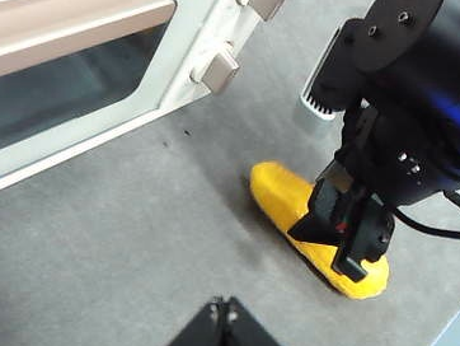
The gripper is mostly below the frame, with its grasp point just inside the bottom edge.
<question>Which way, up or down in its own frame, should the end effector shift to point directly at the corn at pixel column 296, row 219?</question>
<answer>Down.</answer>
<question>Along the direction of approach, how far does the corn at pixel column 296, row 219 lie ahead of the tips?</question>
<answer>Approx. 290 mm.</answer>
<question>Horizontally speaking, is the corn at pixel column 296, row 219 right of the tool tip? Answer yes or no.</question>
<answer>Yes.</answer>
